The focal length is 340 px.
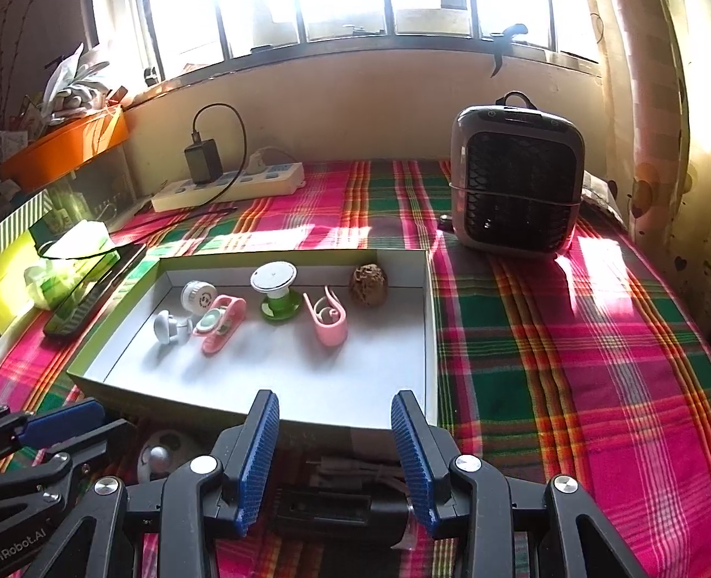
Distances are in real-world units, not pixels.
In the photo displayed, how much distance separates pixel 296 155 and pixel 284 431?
50.6 centimetres

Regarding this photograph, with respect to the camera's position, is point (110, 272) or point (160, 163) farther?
point (160, 163)

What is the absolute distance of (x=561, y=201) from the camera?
23.3 centimetres

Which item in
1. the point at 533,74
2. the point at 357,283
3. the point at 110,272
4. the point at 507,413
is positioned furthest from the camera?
the point at 533,74

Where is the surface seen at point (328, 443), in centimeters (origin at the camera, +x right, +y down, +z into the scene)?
(-1.2, 7.2, 14.6)

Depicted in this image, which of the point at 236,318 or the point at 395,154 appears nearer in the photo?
the point at 236,318

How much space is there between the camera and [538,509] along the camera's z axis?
0.201 feet

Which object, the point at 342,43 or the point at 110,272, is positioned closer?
the point at 110,272

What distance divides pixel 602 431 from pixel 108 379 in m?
0.34

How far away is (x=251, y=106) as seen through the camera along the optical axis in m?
0.50

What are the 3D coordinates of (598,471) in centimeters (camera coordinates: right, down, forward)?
(13.7, 9.6, 13.1)

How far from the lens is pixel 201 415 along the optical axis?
15.1 centimetres

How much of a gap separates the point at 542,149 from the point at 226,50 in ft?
1.71

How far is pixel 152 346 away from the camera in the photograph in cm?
23.2

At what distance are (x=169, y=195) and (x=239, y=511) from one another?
0.53m

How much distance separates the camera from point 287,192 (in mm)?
446

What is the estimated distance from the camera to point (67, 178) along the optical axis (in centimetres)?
38.8

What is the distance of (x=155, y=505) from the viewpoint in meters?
0.06

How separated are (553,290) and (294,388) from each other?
0.722 ft

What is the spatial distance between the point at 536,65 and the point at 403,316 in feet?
1.62

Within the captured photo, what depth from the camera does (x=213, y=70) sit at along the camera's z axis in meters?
0.46

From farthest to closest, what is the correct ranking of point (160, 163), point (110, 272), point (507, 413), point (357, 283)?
point (160, 163)
point (110, 272)
point (357, 283)
point (507, 413)

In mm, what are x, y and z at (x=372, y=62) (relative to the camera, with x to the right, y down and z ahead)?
(33, -356, 445)
